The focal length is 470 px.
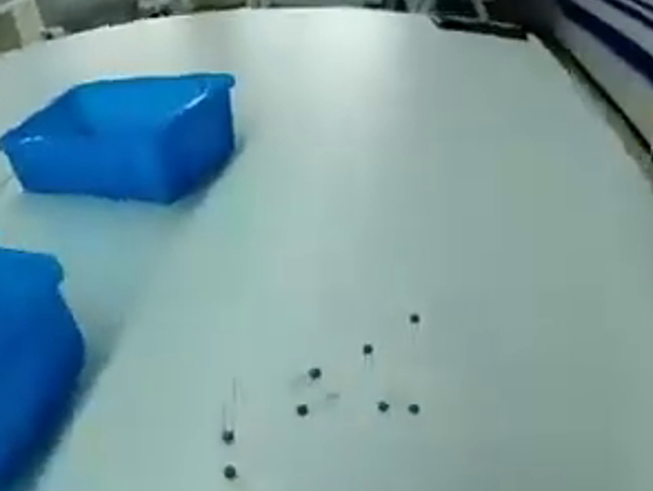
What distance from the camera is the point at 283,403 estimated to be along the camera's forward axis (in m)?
0.19

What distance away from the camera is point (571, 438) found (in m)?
0.18

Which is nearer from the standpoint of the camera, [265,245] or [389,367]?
[389,367]

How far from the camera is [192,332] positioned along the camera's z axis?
21.9cm

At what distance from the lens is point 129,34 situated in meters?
0.76

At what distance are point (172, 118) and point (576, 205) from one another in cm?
29.1

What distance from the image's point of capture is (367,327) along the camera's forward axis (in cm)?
22.4

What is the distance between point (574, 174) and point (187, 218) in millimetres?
309

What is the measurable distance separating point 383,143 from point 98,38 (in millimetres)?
707

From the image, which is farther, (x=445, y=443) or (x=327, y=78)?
(x=327, y=78)

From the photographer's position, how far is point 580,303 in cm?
24.2

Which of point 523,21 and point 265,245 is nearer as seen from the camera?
point 265,245

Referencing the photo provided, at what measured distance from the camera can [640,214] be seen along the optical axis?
32.1 centimetres

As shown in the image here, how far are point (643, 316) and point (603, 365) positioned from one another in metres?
0.06

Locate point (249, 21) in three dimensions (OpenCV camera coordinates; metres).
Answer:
(-0.115, -0.396, 0.741)

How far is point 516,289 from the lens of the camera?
0.25 meters

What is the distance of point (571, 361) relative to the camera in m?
0.21

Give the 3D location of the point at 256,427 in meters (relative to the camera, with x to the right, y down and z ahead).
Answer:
(-0.028, 0.075, 0.181)

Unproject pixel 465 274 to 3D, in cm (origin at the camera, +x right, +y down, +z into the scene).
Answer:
(7.8, 1.4, 25.4)

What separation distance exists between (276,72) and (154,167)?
278 mm

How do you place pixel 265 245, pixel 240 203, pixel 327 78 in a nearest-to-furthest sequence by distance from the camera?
pixel 265 245 < pixel 240 203 < pixel 327 78

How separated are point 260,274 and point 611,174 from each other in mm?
329

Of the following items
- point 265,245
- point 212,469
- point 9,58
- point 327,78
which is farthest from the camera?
point 9,58
